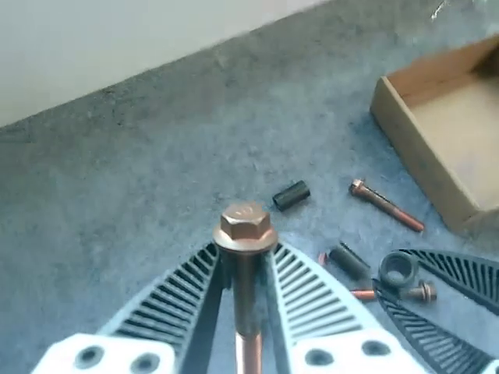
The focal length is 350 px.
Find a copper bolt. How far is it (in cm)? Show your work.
Position in the image: (359, 190)
Opposite edges: (352, 184), (419, 231)
Size in pixels = √((419 - 352)² + (231 - 184)²) = 82 px
True size ≈ 7.3 cm
Depth = focal length · true size / size in pixels = 350 · 7.3 / 82 = 31.2 cm
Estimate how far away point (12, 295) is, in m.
0.346
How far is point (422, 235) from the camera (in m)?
0.324
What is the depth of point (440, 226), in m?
0.325
